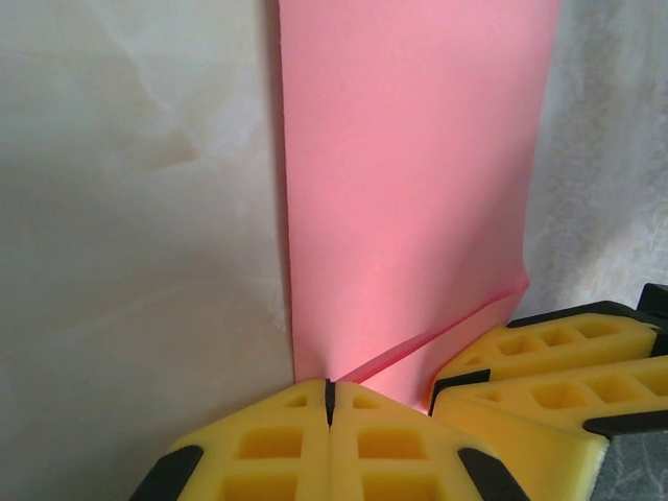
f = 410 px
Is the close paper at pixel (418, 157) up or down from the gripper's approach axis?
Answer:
up
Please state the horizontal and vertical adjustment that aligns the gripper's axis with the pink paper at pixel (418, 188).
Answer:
0.9 inches right / 1.6 inches up
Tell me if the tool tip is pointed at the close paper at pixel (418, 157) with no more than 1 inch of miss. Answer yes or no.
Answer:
no
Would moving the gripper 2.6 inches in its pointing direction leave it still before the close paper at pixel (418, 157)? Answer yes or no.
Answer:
no
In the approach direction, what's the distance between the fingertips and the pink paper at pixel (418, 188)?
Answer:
around 1.2 inches
